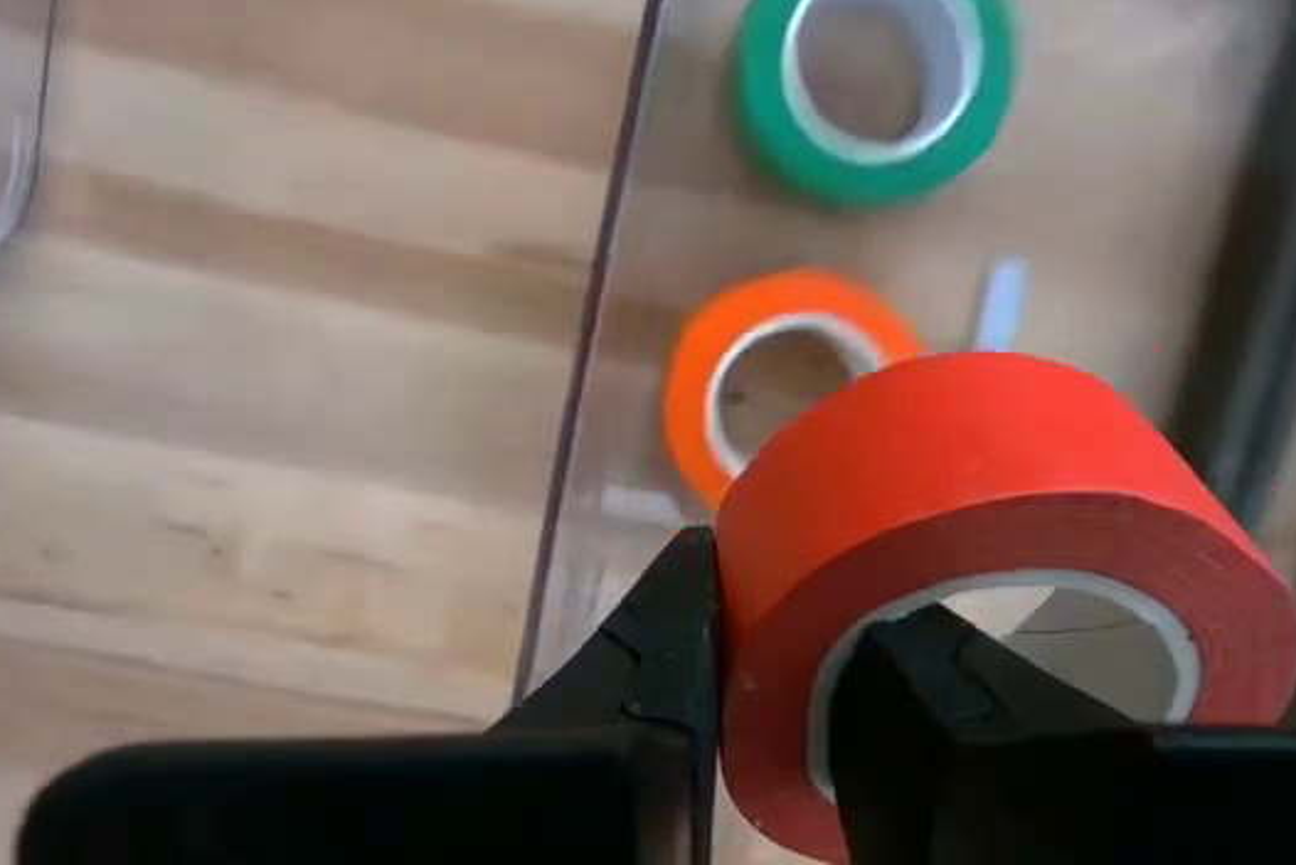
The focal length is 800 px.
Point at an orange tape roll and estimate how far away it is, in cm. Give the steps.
Pixel: (972, 479)
Edge pixels: (730, 655), (1214, 500)
Size in pixels = √((1214 - 730)² + (655 - 500)²) = 508 px
True size ≈ 5.1 cm
Depth = focal length × true size / size in pixels = 800 × 5.1 / 508 = 8.0 cm
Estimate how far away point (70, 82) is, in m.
0.183
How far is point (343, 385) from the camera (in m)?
0.200
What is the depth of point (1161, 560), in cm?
7.7
